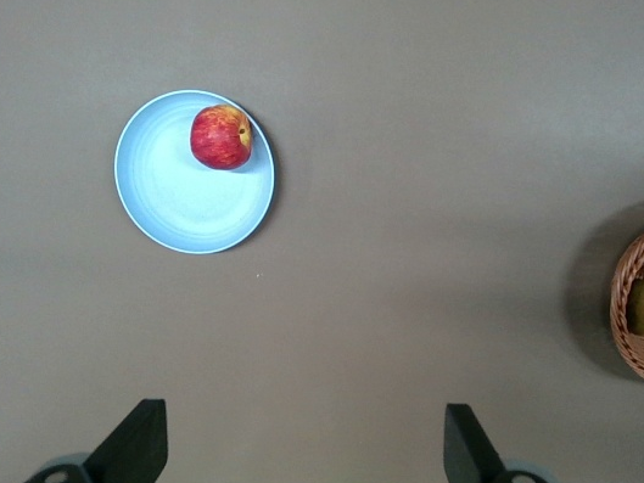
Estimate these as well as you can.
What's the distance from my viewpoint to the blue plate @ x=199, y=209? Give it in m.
approx. 0.606 m
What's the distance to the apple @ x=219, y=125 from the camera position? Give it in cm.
approx. 51.6 cm
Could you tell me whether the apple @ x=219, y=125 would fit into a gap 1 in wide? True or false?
false
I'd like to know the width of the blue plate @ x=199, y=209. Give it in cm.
approx. 19.8 cm
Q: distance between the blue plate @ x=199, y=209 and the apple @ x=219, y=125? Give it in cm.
approx. 13.3 cm
